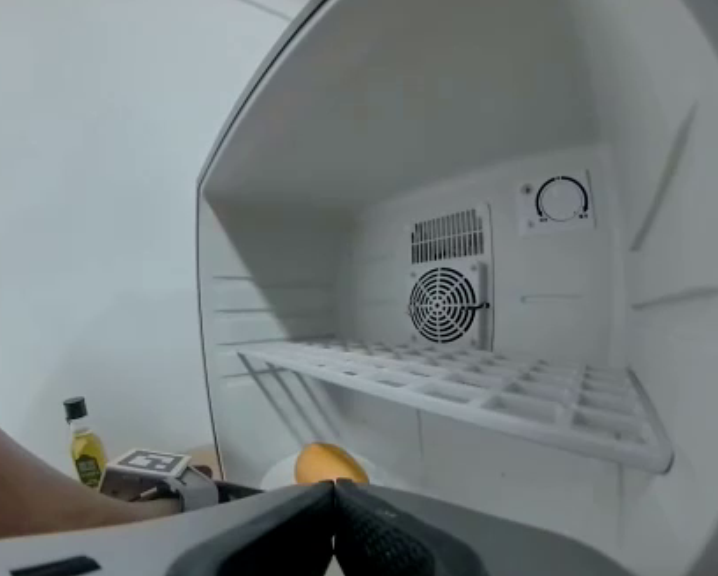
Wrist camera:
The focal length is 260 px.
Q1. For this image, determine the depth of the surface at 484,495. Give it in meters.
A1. ~0.211 meters

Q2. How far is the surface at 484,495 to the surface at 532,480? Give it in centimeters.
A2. ~5.6 centimeters

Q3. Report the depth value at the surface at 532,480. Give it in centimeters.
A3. ~18.4 centimeters

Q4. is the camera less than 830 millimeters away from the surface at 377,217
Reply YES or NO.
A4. YES

